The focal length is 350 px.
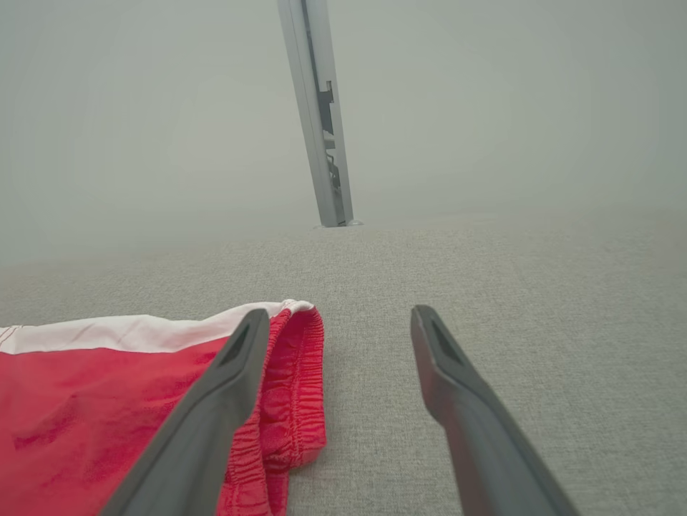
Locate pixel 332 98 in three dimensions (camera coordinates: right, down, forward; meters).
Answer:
(-0.021, -0.277, 0.640)

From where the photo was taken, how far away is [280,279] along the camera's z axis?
0.339m

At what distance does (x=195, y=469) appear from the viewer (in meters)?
0.058

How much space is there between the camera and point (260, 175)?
0.711 meters

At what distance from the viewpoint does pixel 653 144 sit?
624 millimetres

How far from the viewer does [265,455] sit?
0.555 feet

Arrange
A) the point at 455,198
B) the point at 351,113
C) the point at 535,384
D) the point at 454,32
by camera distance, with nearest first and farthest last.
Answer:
the point at 535,384 → the point at 454,32 → the point at 351,113 → the point at 455,198

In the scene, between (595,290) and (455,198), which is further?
(455,198)

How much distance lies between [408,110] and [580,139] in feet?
0.990

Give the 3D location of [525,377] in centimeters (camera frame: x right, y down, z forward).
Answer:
(11.0, 7.2, 21.1)

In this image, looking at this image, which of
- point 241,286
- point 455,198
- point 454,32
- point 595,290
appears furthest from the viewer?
point 455,198

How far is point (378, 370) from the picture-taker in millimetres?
227

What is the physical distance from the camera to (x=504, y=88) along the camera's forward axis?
604mm

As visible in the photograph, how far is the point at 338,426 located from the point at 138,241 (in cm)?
77.5

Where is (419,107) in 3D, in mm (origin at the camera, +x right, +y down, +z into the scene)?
(130, -258, 632)

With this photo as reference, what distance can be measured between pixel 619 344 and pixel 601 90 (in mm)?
544

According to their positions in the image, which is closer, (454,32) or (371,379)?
(371,379)

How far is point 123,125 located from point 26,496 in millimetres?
687

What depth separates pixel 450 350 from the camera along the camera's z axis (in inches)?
3.49

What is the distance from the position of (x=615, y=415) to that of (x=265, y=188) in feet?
2.168

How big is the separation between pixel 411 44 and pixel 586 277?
46.9 cm

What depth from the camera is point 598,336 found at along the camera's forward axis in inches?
9.16
